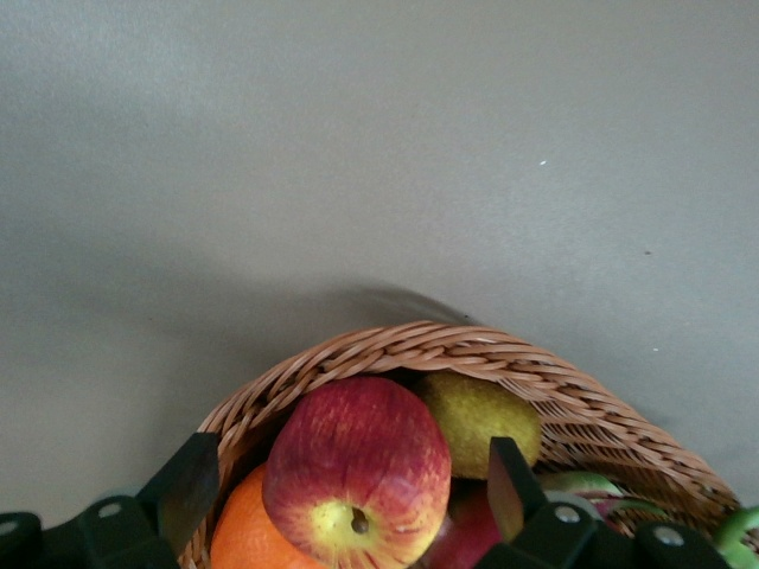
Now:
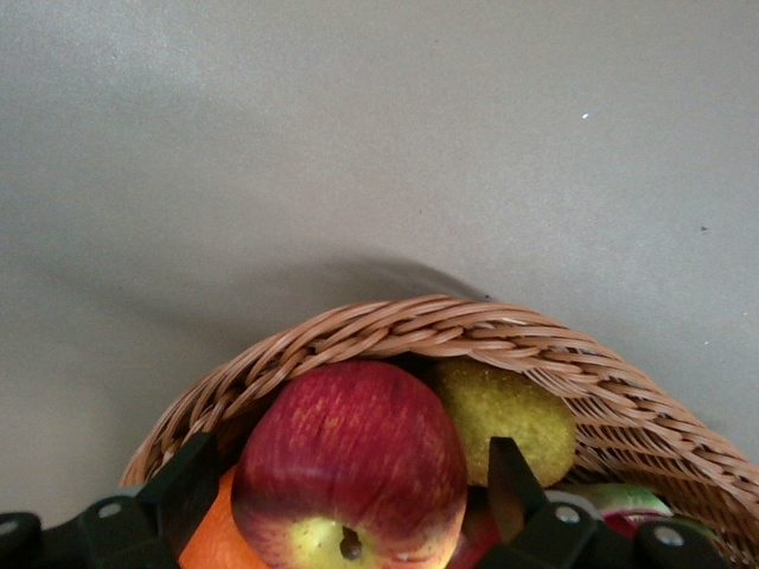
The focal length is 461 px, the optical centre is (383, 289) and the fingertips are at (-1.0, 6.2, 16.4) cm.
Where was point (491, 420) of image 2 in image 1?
[470, 421]
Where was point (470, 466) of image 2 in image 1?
[453, 459]
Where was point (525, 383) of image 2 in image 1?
[498, 390]
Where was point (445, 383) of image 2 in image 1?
[431, 392]
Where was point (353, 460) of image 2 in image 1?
[360, 455]
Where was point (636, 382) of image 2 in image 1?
[588, 387]
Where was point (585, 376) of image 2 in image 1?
[545, 383]
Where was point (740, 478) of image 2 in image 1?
[678, 463]
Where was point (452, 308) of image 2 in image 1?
[435, 332]
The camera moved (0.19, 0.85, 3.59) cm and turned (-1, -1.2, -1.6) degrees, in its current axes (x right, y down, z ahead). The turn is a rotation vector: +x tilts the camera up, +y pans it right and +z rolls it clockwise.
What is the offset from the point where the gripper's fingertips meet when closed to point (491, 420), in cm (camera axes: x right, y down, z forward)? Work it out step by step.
Same point in image 1: (470, 421)
Lens distortion: small
Without the rotation = (470, 421) rotated by (1, 1.2, 1.6) degrees = (476, 415)
Disparity in x = 476 - 491 = -15 px
Pixels from centre = 476 - 383 = 93 px
Depth = (focal length * move right - pixels from centre * move ahead) / disparity = (461 * 0.19 - 93 * 3.59) / (-15) = (87.59 - 333.87) / (-15) = -246.28 / (-15) = 16.4 cm
Right of the camera = (x - centre x) * depth / focal length = (491 - 383) * 16.4 / 461 = 3.8 cm
Down from the camera = (y - centre y) * depth / focal length = (420 - 289) * 16.4 / 461 = 4.7 cm
Offset = (right, down, depth) - fingertips = (3.8, 4.7, 16.4) - (-1.0, 6.2, 16.4) = (4.8, -1.5, 0.0) cm
Between the fingers? maybe
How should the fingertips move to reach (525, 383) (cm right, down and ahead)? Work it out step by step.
Same point in image 1: (498, 390)
Lens distortion: small
Without the rotation = (498, 390) rotated by (1, 1.2, 1.6) degrees = (505, 385)
Disparity in x = 505 - 525 = -20 px
Pixels from centre = 505 - 383 = 122 px
Depth = (focal length * move right - pixels from centre * move ahead) / disparity = (461 * 0.19 - 122 * 3.59) / (-20) = (87.59 - 437.98) / (-20) = -350.39 / (-20) = 17.5 cm
Right of the camera = (x - centre x) * depth / focal length = (525 - 383) * 17.5 / 461 = 5.4 cm
Down from the camera = (y - centre y) * depth / focal length = (383 - 289) * 17.5 / 461 = 3.6 cm
Offset = (right, down, depth) - fingertips = (5.4, 3.6, 17.5) - (-1.0, 6.2, 16.4) = (6.4, -2.6, 1.1) cm
Between the fingers? no
